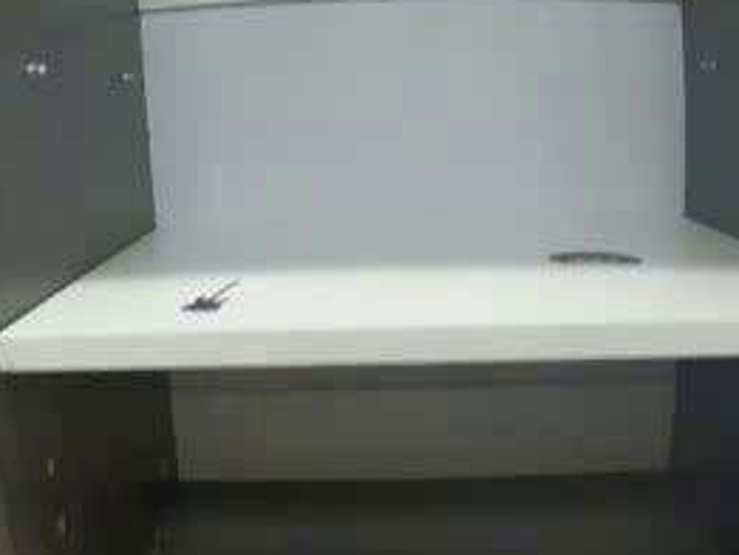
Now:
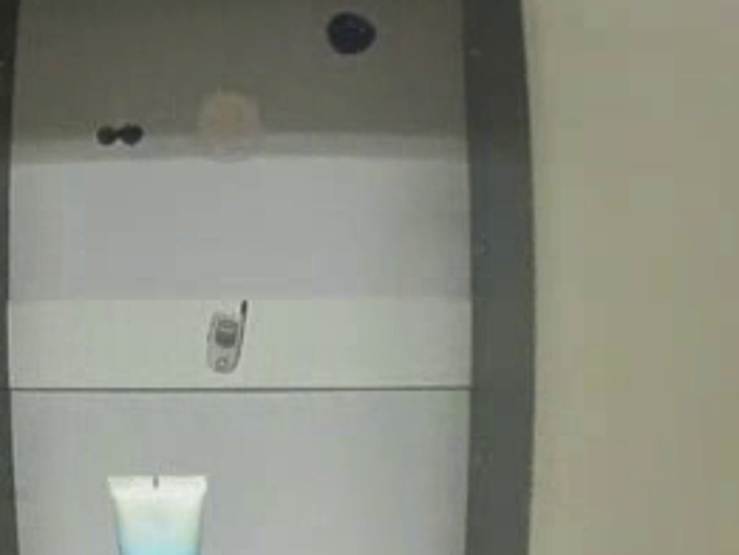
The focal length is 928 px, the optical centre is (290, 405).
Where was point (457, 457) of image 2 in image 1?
[671, 87]
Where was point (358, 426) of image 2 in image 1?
[558, 47]
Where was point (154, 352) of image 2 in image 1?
out of view
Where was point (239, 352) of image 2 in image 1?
out of view
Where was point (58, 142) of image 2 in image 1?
out of view
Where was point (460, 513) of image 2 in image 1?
[677, 153]
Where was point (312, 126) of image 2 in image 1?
out of view
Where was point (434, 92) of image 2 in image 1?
out of view
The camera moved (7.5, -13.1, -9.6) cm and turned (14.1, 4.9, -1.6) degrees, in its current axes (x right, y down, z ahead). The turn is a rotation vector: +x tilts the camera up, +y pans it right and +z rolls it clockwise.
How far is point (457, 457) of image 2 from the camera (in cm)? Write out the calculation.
In image 1: (671, 87)
Lens distortion: too large to triangulate
Estimated depth: about 66.8 cm
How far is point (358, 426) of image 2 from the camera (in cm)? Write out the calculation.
In image 1: (558, 47)
Lens distortion: too large to triangulate
Estimated depth: about 66.8 cm
